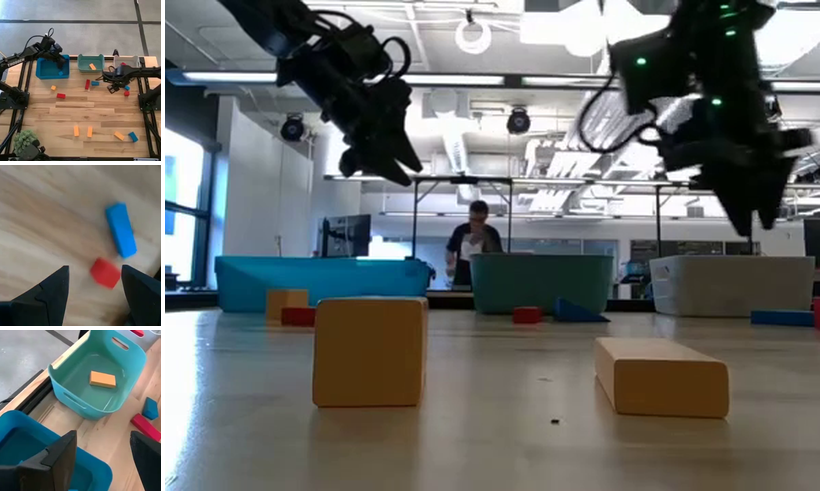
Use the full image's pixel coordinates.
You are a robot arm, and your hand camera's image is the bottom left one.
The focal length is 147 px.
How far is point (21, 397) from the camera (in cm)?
28.6
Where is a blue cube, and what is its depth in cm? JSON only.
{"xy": [150, 408], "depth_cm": 34.4}
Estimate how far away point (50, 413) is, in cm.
29.7
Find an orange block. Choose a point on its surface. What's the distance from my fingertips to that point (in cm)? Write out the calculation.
Where the fingertips would meet: pixel (106, 438), depth ~ 11.0 cm
Orange block: pixel (103, 378), depth ~ 34.4 cm
Forward = object depth - fingertip depth = 34.4 - 11.0 = 23.4 cm
Right of the fingertips ~ 1.5 cm
Down from the fingertips ~ -9.8 cm
Total distance = sqrt(forward**2 + right**2 + down**2) = sqrt(23.4**2 + 1.5**2 + (-9.8)**2) = 25.4 cm
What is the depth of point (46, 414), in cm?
29.4
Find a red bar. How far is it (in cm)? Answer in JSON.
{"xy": [146, 426], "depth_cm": 32.6}
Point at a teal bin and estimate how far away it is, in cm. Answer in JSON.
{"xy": [79, 402], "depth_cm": 25.1}
